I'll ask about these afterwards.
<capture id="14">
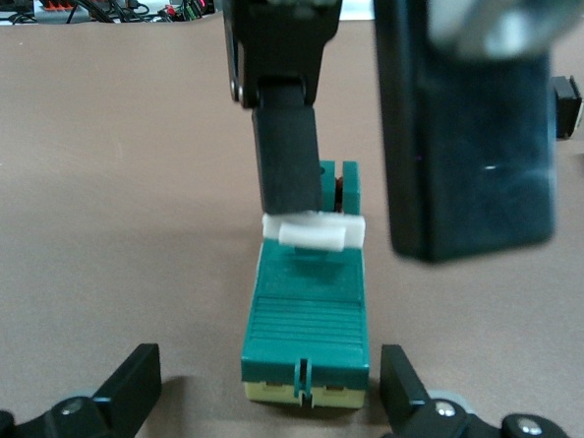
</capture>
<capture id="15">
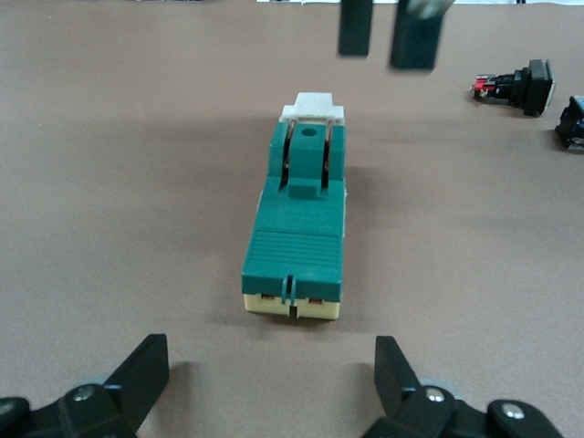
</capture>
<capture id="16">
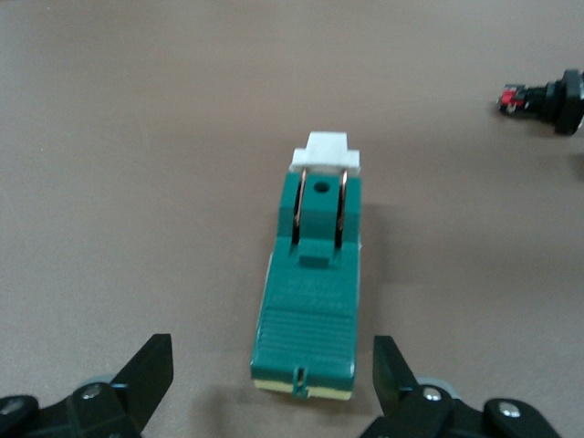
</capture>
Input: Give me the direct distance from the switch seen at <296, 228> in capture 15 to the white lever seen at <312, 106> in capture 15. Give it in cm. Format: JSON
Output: {"result_cm": 8.9}
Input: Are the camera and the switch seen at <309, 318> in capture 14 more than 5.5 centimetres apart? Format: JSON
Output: {"result": true}
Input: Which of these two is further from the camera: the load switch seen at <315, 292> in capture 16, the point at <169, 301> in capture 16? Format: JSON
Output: {"result": "point at <169, 301> in capture 16"}
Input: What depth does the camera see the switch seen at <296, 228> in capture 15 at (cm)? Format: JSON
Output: {"result_cm": 16.6}
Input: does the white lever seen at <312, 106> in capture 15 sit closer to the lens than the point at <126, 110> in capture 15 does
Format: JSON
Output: {"result": true}
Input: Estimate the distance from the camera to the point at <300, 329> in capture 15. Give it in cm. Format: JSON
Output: {"result_cm": 16.2}
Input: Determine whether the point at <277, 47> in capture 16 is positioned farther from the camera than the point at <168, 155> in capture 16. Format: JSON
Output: {"result": true}
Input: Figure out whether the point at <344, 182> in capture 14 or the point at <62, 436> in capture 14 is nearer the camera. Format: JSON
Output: {"result": "point at <62, 436> in capture 14"}
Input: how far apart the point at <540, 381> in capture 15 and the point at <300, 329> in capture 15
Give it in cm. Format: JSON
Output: {"result_cm": 10.2}
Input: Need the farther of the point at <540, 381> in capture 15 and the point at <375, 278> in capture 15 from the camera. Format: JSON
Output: {"result": "point at <375, 278> in capture 15"}
